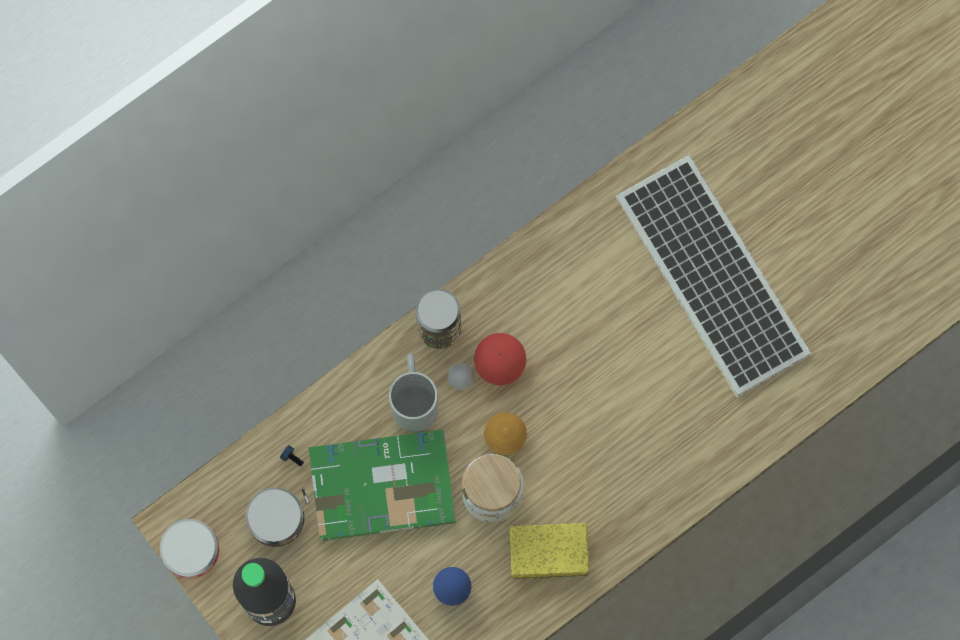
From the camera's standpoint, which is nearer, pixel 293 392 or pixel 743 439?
pixel 743 439

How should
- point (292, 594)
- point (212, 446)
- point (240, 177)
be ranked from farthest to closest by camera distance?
point (212, 446), point (240, 177), point (292, 594)

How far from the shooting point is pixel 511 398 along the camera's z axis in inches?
157.56

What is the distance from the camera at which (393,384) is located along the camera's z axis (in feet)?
12.803

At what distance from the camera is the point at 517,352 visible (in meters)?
3.951

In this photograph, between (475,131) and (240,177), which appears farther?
(475,131)

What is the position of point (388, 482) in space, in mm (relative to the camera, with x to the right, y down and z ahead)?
(-135, 240, 3952)

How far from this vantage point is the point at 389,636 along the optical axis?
391.4 cm

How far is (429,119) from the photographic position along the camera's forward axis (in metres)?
4.606

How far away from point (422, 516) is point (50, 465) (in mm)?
1009

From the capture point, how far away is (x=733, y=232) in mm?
4043

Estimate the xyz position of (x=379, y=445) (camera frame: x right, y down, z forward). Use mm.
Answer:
(-149, 186, 3964)

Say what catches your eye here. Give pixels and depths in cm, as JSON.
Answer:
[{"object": "book", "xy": [382, 485], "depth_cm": 395.1}, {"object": "bottle", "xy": [264, 591], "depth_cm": 370.7}]

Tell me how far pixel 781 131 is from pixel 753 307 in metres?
0.285

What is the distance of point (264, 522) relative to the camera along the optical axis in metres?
3.926

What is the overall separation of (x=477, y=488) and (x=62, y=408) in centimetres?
103.4

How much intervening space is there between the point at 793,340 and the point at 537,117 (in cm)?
99.0

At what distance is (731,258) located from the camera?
13.226ft
